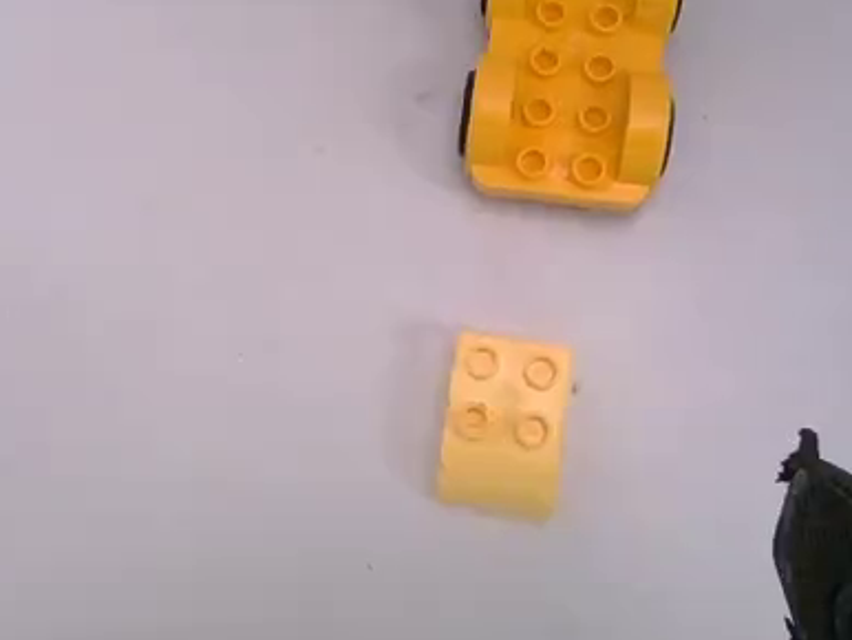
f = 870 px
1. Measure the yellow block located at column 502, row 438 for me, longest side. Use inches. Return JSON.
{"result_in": 1.8}
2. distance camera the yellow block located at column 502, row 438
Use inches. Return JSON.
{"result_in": 9.1}
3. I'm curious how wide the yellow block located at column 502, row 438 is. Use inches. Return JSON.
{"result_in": 1.2}
